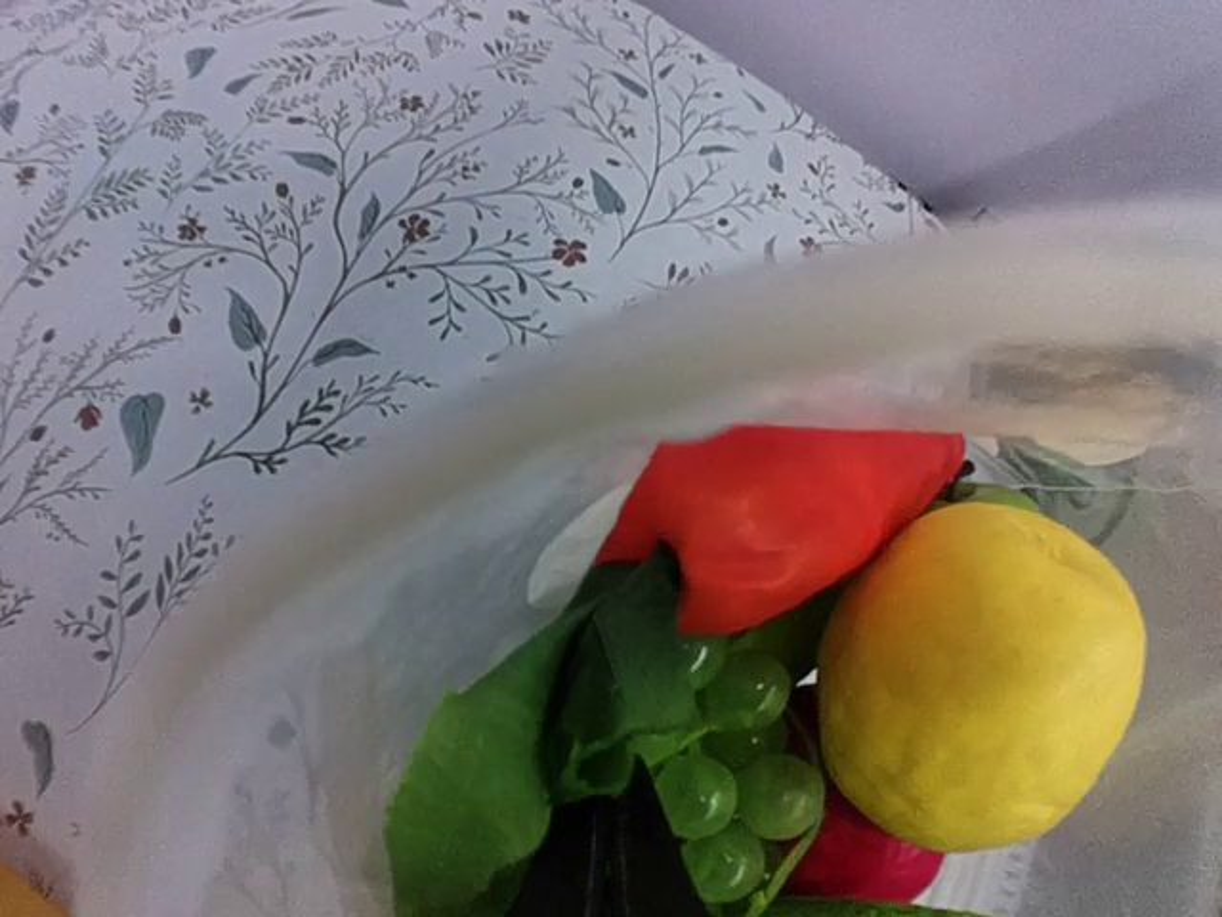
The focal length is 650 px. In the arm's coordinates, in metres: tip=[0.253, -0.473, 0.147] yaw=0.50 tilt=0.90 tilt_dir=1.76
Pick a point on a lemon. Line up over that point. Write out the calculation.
Lemon: pixel (982, 654)
Spot straight below the gripper: (467, 737)
Error right in the image: about 0.057 m
Error up in the image: about 0.015 m
Image right, in the arm's axes = (cos(yaw), sin(yaw)) = (cos(0.50), sin(0.50)) = (0.878, 0.479)
Image up, in the arm's axes = (-sin(yaw), cos(yaw)) = (-0.479, 0.878)
Move = error right * image right + error up * image up = 0.057 * (0.878, 0.479) + 0.015 * (-0.479, 0.878) = (0.043, 0.040) m
New position = tip + move = (0.253, -0.473) + (0.043, 0.040) = (0.296, -0.433) m
Distance to move = sqrt(0.043^2 + 0.040^2) = 0.059 m
Lined up already (within 0.02 m)? 0.059 >= 0.02, so no
